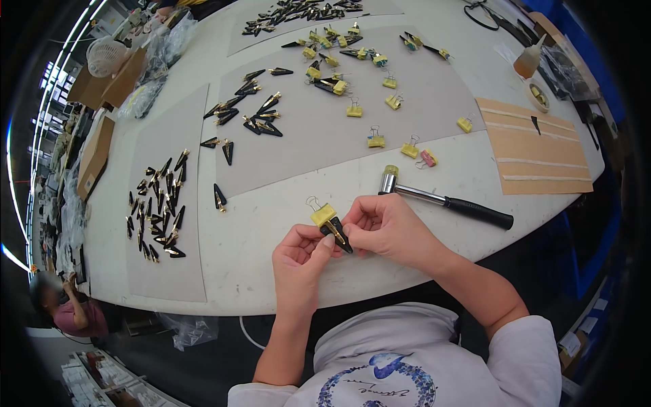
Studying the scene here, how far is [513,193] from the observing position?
252 millimetres

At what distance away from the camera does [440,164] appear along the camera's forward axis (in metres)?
0.292

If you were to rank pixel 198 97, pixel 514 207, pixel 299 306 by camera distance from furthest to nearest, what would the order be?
pixel 198 97 > pixel 514 207 > pixel 299 306

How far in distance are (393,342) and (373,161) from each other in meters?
0.312

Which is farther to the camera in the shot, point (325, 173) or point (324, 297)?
point (325, 173)

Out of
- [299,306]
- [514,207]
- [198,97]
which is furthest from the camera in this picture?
[198,97]

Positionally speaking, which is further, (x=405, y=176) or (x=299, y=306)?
(x=405, y=176)

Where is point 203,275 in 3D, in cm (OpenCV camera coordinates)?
(-21.9, 13.2, 33.3)

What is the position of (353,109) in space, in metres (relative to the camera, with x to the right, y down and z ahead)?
(0.058, -0.163, 0.329)

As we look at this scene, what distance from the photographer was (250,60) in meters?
0.432

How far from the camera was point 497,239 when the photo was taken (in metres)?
0.245

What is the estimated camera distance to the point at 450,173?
28.6cm

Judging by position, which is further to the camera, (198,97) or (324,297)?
(198,97)

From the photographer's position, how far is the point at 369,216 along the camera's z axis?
10.44 inches

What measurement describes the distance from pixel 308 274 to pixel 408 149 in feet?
0.768

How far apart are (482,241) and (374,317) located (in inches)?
9.52

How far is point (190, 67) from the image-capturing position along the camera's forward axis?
50.0cm

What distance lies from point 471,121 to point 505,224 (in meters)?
0.197

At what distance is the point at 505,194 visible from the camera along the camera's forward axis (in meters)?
0.255

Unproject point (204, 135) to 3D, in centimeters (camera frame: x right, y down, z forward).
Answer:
(-26.1, -15.7, 40.5)

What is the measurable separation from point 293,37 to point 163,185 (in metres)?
0.510

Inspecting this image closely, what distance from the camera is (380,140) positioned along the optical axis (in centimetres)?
31.0

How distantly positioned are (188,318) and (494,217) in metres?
0.741
